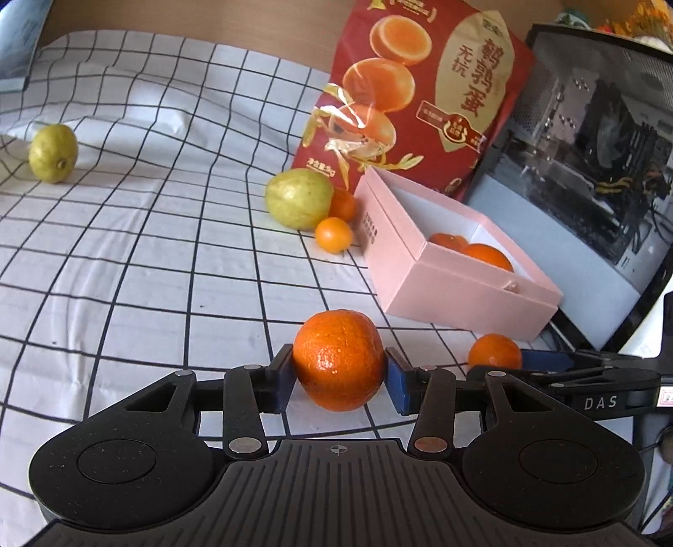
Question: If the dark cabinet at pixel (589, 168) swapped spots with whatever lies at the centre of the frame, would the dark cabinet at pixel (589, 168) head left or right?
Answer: Left.

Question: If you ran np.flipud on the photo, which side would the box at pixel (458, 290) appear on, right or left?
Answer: Right.

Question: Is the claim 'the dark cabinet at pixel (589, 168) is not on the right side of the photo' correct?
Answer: No.

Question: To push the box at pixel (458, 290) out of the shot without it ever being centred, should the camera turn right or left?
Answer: Left.

